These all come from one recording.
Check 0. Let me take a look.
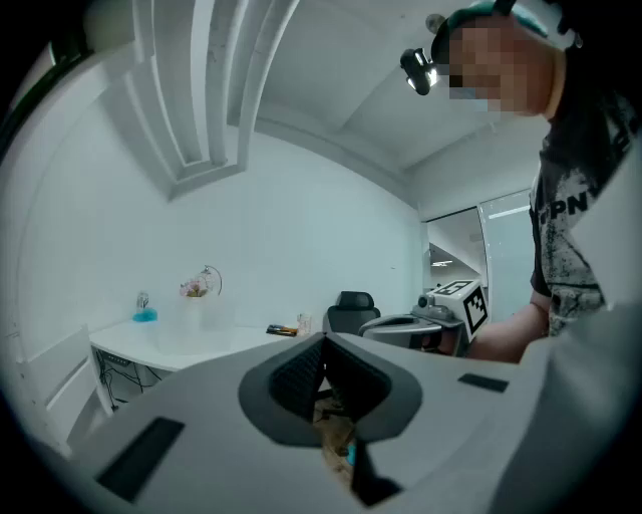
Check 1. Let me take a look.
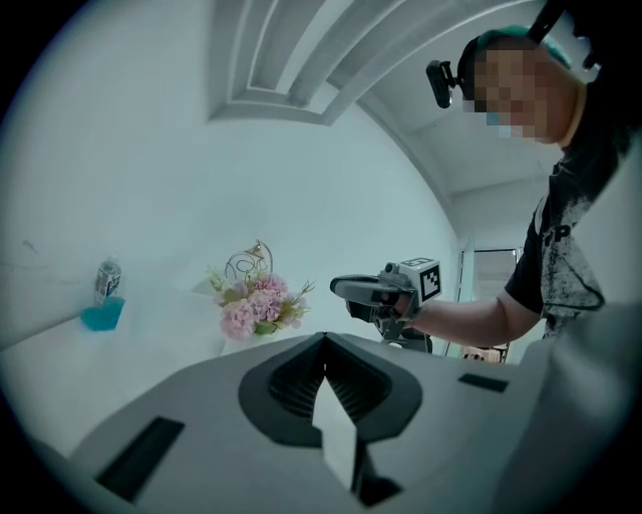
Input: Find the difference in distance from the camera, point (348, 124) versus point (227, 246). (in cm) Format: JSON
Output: {"value_cm": 34.5}
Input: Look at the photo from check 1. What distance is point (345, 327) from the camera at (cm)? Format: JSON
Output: {"value_cm": 76.3}
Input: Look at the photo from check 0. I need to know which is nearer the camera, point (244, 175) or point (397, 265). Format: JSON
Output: {"value": "point (244, 175)"}
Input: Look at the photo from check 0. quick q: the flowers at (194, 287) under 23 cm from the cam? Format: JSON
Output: {"value": false}
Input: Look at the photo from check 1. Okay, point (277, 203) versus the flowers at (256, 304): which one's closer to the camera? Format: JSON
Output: {"value": "flowers at (256, 304)"}
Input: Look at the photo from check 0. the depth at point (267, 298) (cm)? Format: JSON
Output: {"value_cm": 108.9}
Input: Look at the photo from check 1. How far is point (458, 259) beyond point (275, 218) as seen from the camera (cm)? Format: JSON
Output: {"value_cm": 143.1}
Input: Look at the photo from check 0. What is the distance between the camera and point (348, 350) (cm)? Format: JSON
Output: {"value_cm": 7.9}
